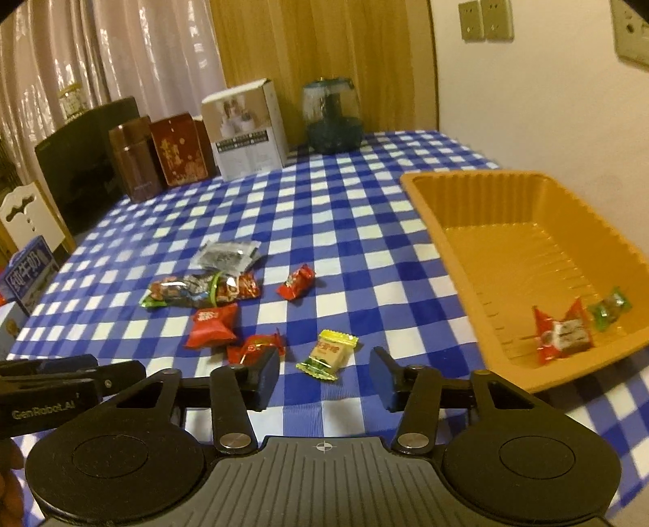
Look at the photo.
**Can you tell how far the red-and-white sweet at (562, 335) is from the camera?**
0.170 m.

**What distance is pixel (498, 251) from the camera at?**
0.294 m.

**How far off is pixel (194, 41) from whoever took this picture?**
1.044 m.

